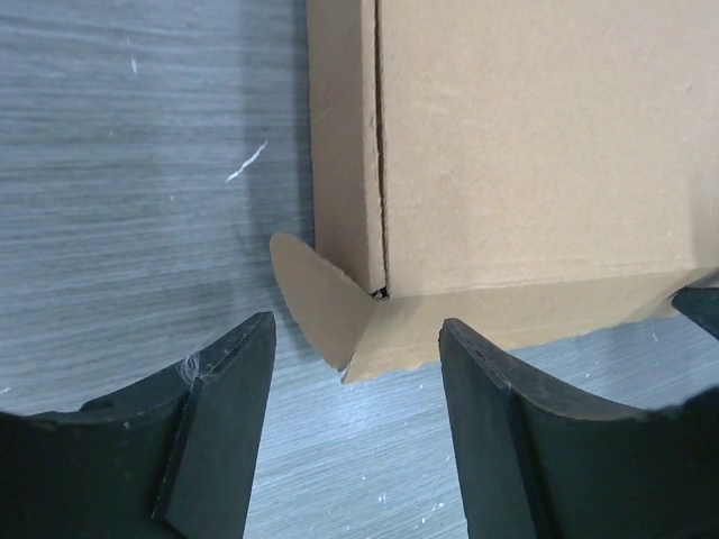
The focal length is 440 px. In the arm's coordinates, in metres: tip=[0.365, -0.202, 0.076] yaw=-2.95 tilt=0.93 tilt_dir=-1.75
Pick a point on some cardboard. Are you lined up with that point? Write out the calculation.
Cardboard: at (515, 154)
Going straight down, the gripper lands at: (334, 315)
Offset right in the picture ≈ 0.072 m
Offset up in the picture ≈ 0.065 m
Picture right, in the arm's axes = (cos(yaw), sin(yaw)) = (cos(-2.95), sin(-2.95)) = (-0.982, -0.190)
Picture up, in the arm's axes = (-sin(yaw), cos(yaw)) = (0.190, -0.982)
Move = offset right * picture right + offset up * picture up = 0.072 * (-0.982, -0.190) + 0.065 * (0.190, -0.982) = (-0.058, -0.078) m
Target = tip + move = (0.365, -0.202) + (-0.058, -0.078) = (0.307, -0.280) m
Distance to move = sqrt((-0.058)^2 + (-0.078)^2) = 0.097 m
Lined up (within 0.02 m)? 0.097 >= 0.02, so no
